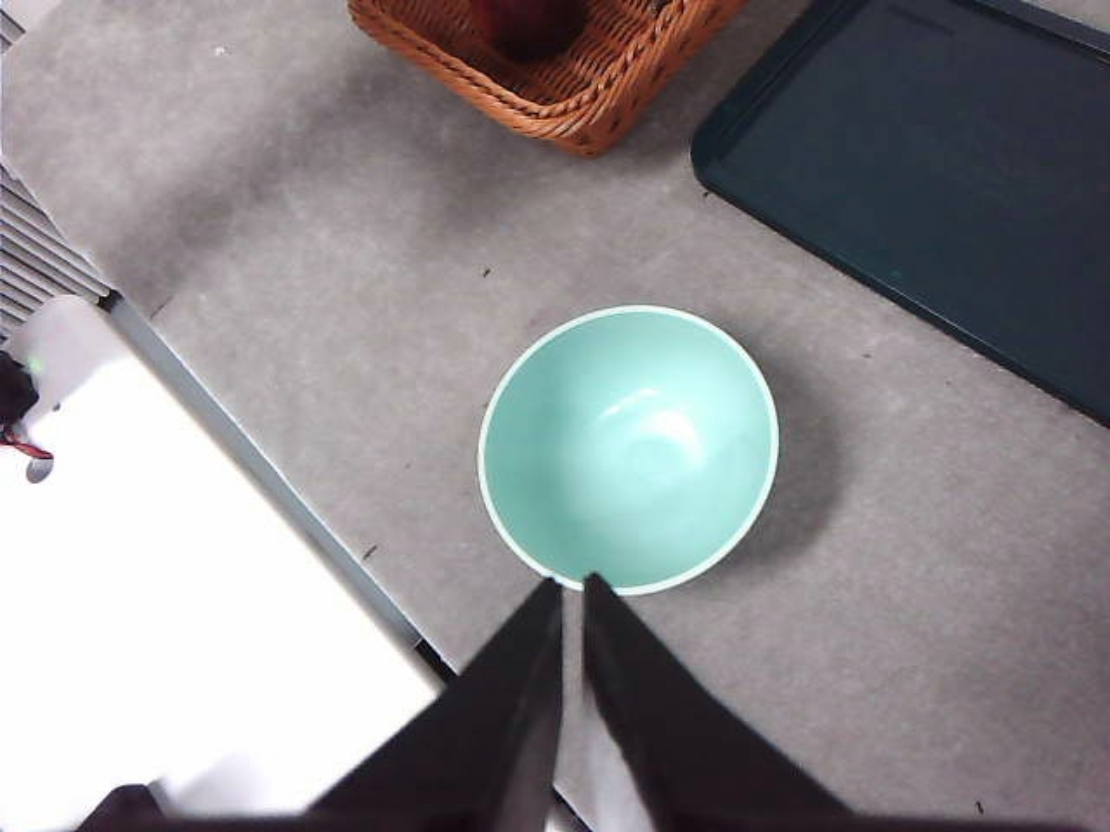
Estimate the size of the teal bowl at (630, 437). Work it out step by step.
Actual span ~ 12.3 cm
Edge pixels: (479, 449), (776, 449)
Span in pixels = 776 - 479 = 297 px
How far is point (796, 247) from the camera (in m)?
0.376
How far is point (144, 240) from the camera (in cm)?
50.2
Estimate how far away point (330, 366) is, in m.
0.426
